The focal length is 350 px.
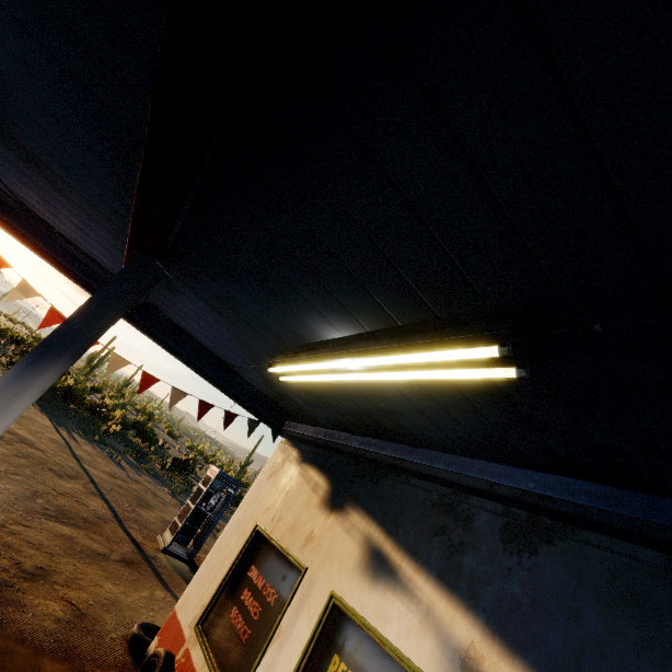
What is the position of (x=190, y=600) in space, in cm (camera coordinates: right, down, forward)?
(-235, 429, 566)

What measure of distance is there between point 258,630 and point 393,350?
4.25 meters

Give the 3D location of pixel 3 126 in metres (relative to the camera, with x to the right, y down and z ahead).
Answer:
(-2.93, -1.85, 3.10)

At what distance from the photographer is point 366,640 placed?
333 centimetres

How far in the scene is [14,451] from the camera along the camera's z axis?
10.6m

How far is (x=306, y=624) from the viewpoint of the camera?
384 cm

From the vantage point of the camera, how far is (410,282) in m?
1.97

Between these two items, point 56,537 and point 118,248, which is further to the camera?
point 56,537

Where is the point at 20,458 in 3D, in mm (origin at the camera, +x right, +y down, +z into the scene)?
(-9490, 3665, 10500)

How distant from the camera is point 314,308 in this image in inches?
109

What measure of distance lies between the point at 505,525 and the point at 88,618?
673cm

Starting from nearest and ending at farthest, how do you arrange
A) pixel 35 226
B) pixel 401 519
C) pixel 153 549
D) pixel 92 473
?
pixel 401 519
pixel 35 226
pixel 153 549
pixel 92 473

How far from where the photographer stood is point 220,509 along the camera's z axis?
11.8 m

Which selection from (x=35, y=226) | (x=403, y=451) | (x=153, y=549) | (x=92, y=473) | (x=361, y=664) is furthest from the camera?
(x=92, y=473)

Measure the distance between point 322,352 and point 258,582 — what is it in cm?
385

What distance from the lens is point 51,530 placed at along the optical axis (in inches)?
300

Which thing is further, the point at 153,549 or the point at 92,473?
the point at 92,473

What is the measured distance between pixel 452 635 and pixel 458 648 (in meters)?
0.09

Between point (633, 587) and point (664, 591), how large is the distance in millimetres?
160

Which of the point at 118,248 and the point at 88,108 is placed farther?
the point at 118,248

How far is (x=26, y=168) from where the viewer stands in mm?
3593

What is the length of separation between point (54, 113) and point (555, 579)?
498 cm

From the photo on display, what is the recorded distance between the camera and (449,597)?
9.94 feet
